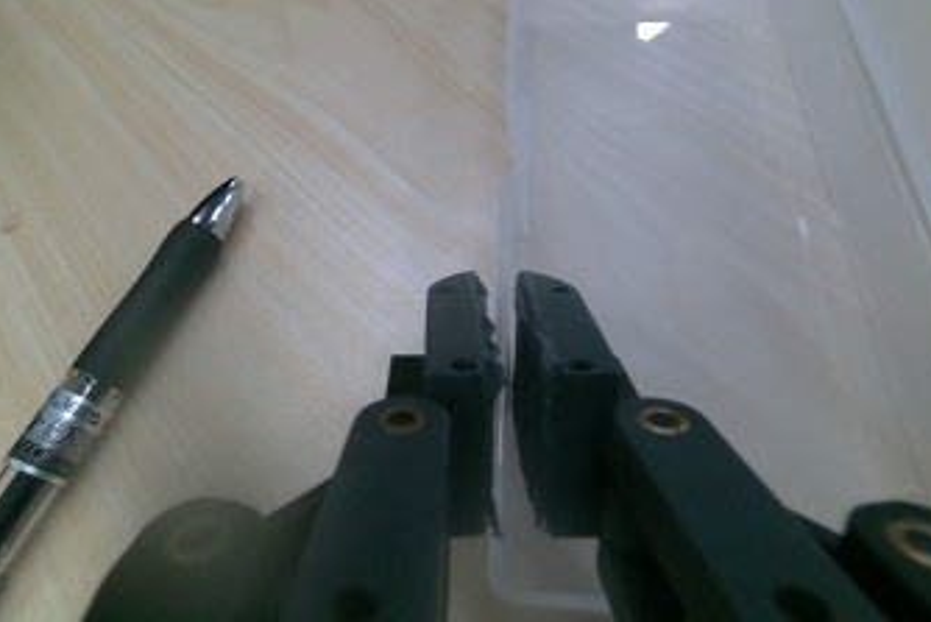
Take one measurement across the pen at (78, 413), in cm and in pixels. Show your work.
Physical span ≈ 1.1 cm
Edge pixels: (52, 394), (101, 431)
Apparent span = √((101 - 52)² + (431 - 394)²) = 61 px
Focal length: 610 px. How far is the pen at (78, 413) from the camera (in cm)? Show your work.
Distance = focal length · physical span / apparent span = 610 · 1.1 / 61 = 11.0 cm
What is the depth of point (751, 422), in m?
0.108
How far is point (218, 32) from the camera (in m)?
0.189
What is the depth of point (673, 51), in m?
0.158
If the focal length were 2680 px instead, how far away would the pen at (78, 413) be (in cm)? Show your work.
Distance = focal length · physical span / apparent span = 2680 · 1.1 / 61 = 48.3 cm
